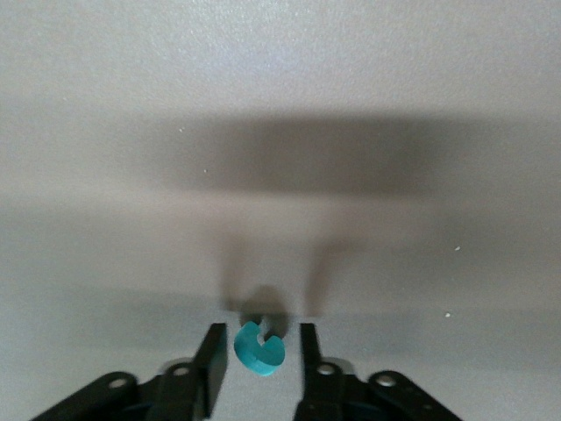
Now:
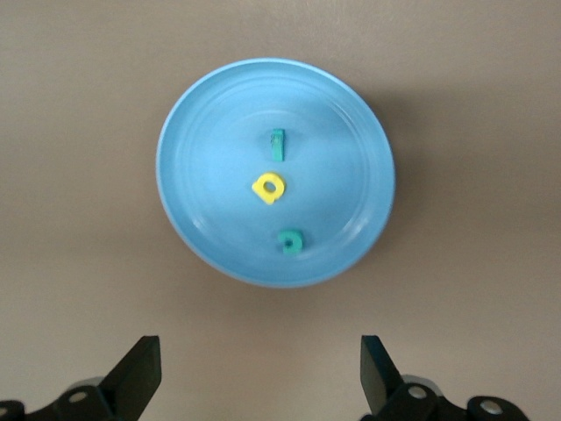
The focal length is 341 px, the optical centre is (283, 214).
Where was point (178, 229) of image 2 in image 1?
out of view
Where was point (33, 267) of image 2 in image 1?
out of view
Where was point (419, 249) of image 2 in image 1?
out of view
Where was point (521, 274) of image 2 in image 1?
[161, 258]
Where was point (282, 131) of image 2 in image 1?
out of view
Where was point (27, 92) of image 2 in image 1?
out of view
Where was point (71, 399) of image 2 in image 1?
on the gripper
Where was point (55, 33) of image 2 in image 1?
out of view
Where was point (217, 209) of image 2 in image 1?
out of view
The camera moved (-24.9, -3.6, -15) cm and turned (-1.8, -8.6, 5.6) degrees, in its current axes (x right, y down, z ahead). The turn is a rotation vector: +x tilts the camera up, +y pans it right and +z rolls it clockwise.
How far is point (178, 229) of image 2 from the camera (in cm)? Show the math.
Same point in image 1: out of view, so can't triangulate
Estimated depth ≈ 30.7 cm
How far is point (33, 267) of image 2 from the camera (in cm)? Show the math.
Same point in image 1: out of view, so can't triangulate
Estimated depth ≈ 38.5 cm
